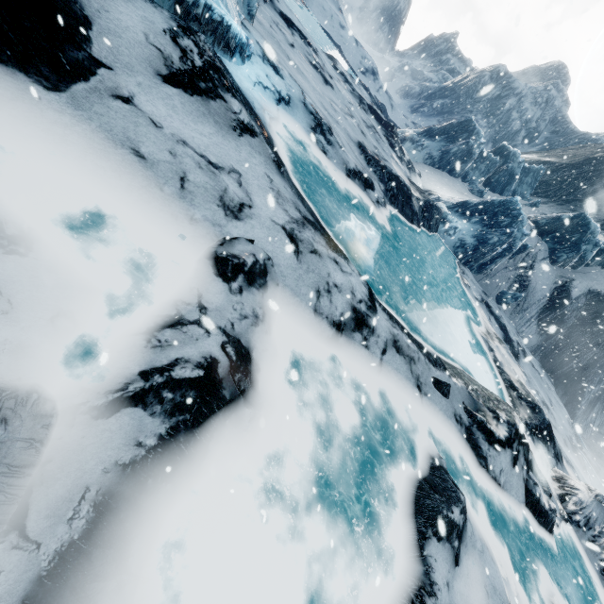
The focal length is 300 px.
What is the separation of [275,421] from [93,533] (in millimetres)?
2104

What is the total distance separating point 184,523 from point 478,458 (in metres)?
7.57

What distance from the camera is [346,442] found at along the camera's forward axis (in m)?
4.80

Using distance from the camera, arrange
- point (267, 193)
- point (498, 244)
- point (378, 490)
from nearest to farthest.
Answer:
1. point (378, 490)
2. point (267, 193)
3. point (498, 244)

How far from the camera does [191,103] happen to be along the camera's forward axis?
5.25 meters

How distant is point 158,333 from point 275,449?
6.62 feet

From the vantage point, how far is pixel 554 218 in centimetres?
2944

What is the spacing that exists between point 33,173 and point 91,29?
2512mm

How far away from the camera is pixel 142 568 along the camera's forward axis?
7.82ft

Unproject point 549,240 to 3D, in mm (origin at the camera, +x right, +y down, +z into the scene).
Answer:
(24276, -6057, 29594)

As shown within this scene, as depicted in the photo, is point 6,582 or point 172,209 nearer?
point 6,582

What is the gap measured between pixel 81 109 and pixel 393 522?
718 centimetres

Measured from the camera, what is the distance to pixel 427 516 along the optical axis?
470cm

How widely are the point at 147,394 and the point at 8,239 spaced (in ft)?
6.07

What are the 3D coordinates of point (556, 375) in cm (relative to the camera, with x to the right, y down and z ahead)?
(2304, 663, 2736)

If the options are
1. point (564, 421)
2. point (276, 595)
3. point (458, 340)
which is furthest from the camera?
point (564, 421)

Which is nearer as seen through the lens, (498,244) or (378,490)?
(378,490)

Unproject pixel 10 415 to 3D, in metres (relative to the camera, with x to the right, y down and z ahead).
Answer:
(-2.03, 0.79, 2.10)

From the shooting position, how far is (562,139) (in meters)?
68.3

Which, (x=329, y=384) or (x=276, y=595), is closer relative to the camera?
(x=276, y=595)

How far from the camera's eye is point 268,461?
3.63m

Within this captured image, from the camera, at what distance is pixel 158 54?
16.4 ft

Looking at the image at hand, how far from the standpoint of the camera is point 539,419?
1377cm
